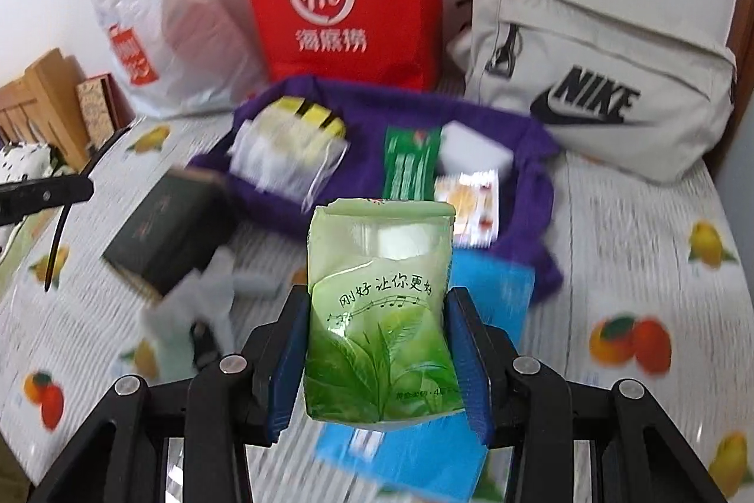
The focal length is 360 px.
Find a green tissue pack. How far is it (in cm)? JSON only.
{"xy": [380, 370], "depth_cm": 9.7}
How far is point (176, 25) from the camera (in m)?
0.369
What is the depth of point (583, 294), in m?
0.260
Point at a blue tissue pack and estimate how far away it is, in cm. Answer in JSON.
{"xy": [396, 458], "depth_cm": 15.1}
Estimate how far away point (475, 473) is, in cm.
14.3
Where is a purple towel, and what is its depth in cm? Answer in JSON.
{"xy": [367, 109], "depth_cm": 43.8}
